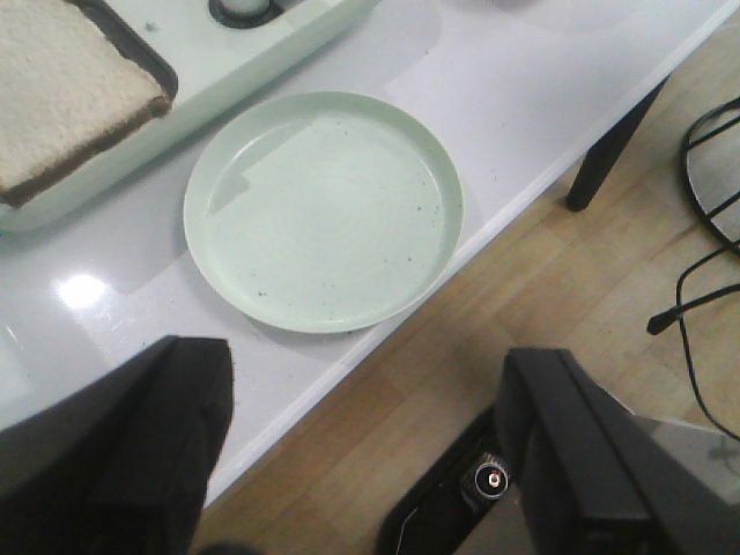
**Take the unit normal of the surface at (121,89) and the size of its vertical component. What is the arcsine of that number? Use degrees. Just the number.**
85

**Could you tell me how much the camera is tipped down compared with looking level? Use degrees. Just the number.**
69

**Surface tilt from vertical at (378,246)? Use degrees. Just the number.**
88

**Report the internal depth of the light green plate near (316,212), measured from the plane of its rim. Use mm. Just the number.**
16

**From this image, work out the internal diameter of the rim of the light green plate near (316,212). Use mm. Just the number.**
172

